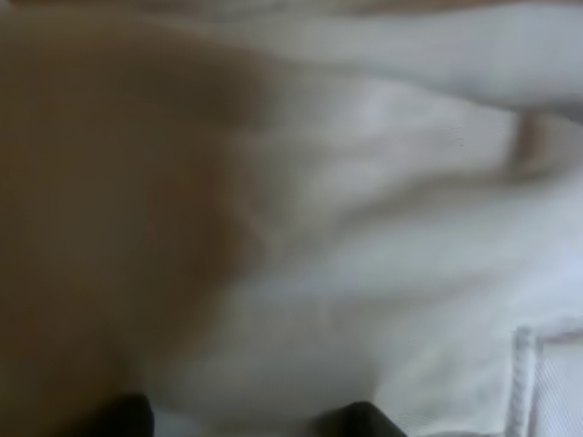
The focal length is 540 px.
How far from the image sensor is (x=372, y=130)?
0.103 meters

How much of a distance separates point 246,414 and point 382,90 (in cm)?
6.5

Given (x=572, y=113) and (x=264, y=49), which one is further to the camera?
(x=572, y=113)

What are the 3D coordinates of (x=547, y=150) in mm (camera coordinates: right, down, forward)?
(50, -13, 111)

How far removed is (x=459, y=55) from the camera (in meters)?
0.108

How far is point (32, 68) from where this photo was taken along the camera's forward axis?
0.288ft

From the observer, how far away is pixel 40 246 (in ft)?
0.297

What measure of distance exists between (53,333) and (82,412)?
0.049 feet

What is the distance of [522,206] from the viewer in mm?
105

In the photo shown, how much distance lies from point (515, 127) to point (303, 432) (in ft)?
0.239

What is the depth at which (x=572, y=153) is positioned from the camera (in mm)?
111

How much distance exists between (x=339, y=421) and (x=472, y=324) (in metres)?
0.032

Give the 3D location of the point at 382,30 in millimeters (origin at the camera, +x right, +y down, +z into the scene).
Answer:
(17, -35, 102)

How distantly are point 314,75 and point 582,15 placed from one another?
59 millimetres

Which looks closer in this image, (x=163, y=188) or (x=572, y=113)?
(x=163, y=188)

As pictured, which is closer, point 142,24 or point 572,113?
point 142,24

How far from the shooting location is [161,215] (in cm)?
9.4

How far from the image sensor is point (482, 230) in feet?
0.340

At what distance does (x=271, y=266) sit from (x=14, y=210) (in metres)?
0.046

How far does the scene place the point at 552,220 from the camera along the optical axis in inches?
4.21

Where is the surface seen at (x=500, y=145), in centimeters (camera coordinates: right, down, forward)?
(4.1, -1.4, 10.9)
